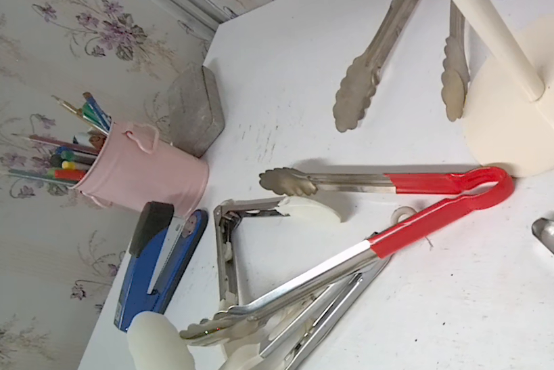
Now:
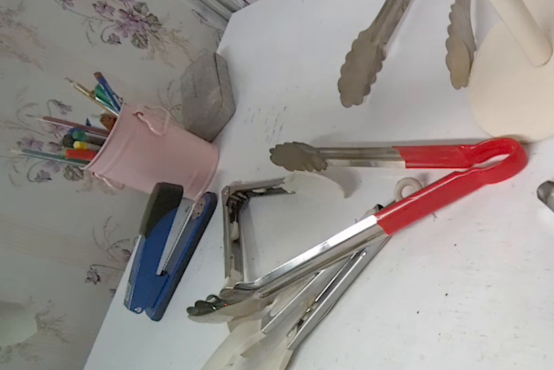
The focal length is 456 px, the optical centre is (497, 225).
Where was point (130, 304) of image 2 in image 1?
[121, 324]
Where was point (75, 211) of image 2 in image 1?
[59, 226]
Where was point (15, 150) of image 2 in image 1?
out of view
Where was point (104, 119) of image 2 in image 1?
[93, 138]
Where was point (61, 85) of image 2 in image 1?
[46, 100]
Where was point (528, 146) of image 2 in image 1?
[522, 180]
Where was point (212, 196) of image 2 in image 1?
[202, 215]
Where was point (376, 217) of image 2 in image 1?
[370, 241]
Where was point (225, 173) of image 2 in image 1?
[216, 189]
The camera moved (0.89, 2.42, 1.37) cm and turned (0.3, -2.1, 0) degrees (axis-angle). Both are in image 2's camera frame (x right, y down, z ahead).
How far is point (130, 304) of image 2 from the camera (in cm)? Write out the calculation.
Match in image 1: (121, 324)
Lens distortion: small, but non-square pixels can throw off triangulation
Depth by eye ≈ 53.2 cm
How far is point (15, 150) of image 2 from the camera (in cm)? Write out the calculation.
Match in image 1: out of view, so can't triangulate
Depth by eye ≈ 61.4 cm
